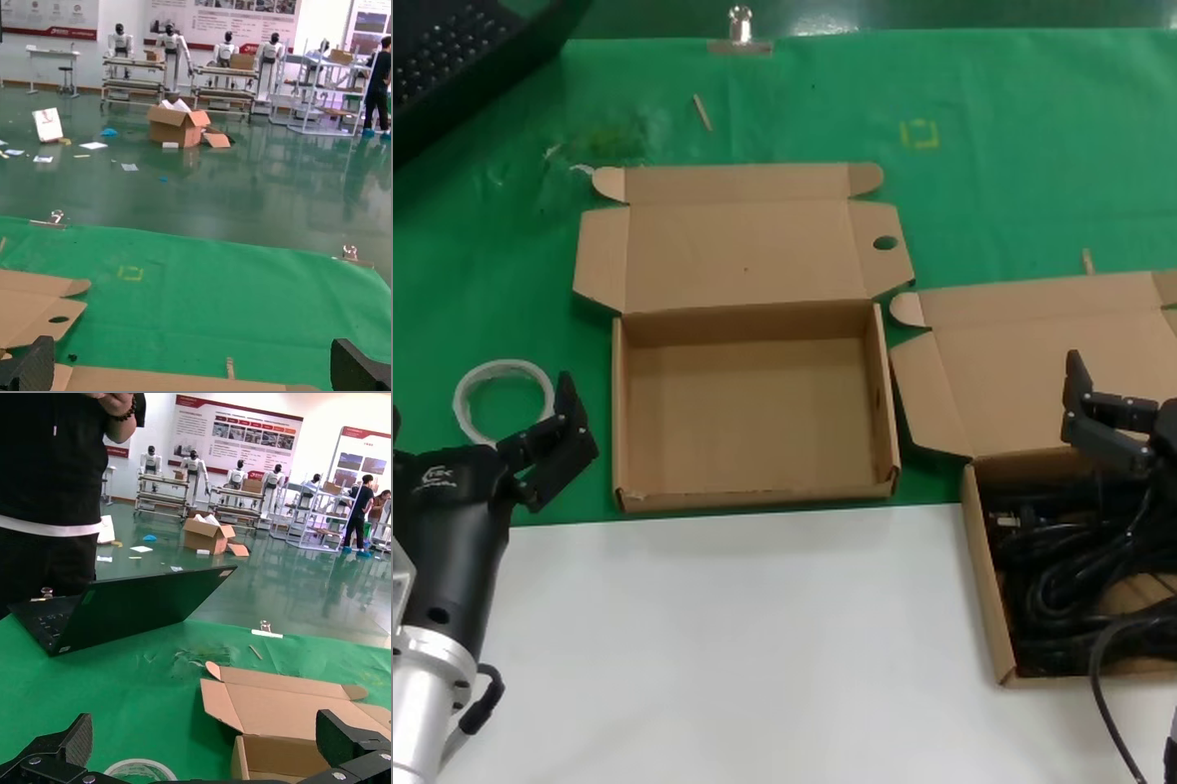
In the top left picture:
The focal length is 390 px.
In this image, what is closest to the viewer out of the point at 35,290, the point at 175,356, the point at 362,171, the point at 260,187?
the point at 175,356

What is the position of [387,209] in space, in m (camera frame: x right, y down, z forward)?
(1.550, 0.106, 3.246)

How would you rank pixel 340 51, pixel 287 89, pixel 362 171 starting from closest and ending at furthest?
1. pixel 362 171
2. pixel 340 51
3. pixel 287 89

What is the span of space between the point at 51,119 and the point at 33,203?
1565mm

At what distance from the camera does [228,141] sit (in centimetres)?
473.0

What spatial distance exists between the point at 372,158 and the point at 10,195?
397.5 cm

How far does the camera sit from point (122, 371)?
17.31 inches

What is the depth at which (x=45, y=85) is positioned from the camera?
244.63 inches

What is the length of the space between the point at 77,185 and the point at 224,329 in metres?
2.794

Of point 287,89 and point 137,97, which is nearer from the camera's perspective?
point 287,89

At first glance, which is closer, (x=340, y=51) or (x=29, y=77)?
(x=340, y=51)

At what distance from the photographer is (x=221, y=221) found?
278.9 centimetres

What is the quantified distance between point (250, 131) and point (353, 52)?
1798 millimetres

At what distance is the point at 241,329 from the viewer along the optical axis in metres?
0.541

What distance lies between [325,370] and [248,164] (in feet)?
11.933

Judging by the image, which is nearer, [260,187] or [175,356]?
[175,356]

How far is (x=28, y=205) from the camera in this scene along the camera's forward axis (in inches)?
106.87

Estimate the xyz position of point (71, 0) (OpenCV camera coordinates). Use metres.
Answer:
(-1.915, -3.027, 5.780)

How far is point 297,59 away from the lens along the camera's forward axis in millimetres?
5344

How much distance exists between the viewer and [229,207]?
3025 mm

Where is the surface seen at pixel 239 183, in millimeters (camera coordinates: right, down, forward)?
(388, -104, 3507)

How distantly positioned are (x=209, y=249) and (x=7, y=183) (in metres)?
2.782

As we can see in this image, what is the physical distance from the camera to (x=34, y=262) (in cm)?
62.8
